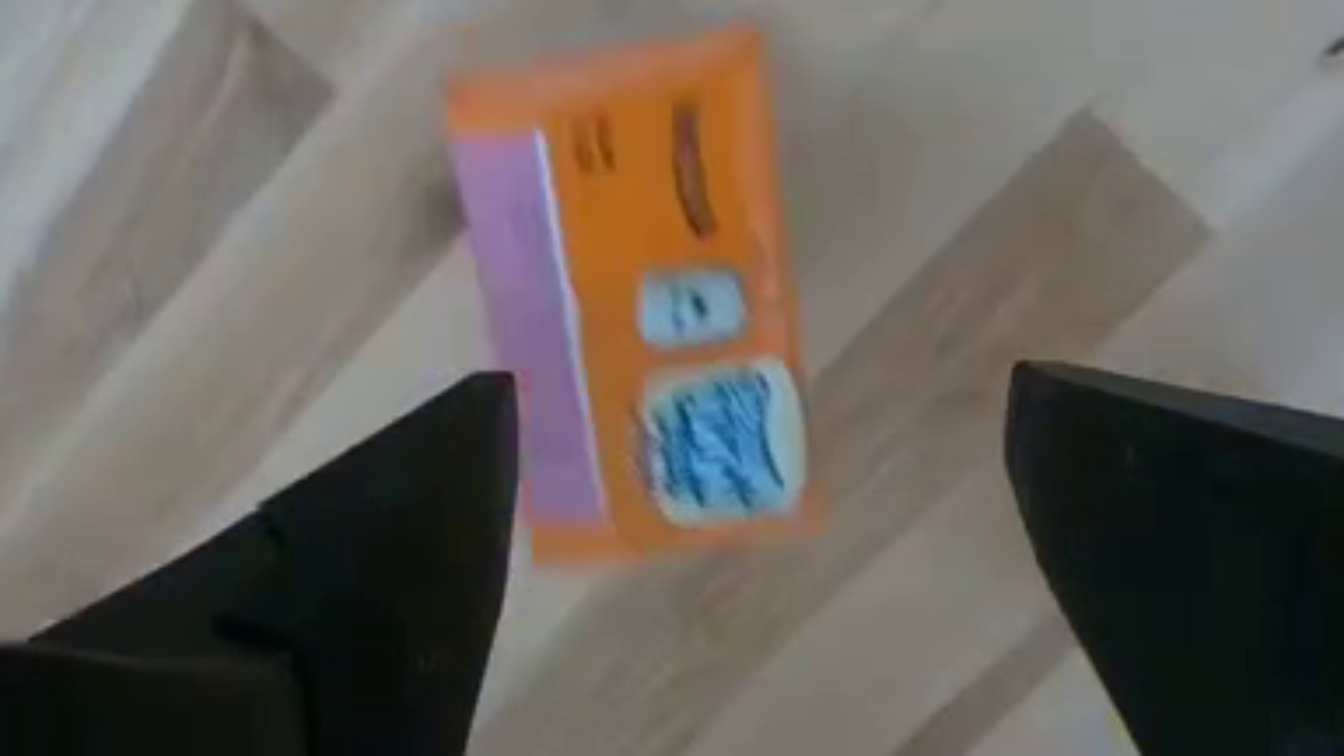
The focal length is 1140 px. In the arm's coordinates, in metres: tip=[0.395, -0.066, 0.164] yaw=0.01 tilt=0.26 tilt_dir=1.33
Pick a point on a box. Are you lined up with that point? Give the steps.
Box: at (617, 141)
Where the gripper would land: (711, 335)
Offset right in the image ≈ -0.012 m
Offset up in the image ≈ 0.026 m
Image right, in the arm's axes = (cos(yaw), sin(yaw)) = (cos(0.01), sin(0.01)) = (1.000, 0.010)
Image up, in the arm's axes = (-sin(yaw), cos(yaw)) = (-0.010, 1.000)
Move = offset right × image right + offset up × image up = -0.012 × (1.000, 0.010) + 0.026 × (-0.010, 1.000) = (-0.012, 0.026) m
Goal = tip + move = (0.395, -0.066) + (-0.012, 0.026) = (0.383, -0.040) m
Distance to move = √((-0.012)² + 0.026²) = 0.029 m
Lined up (within 0.02 m)? 0.029 ≥ 0.02, so no
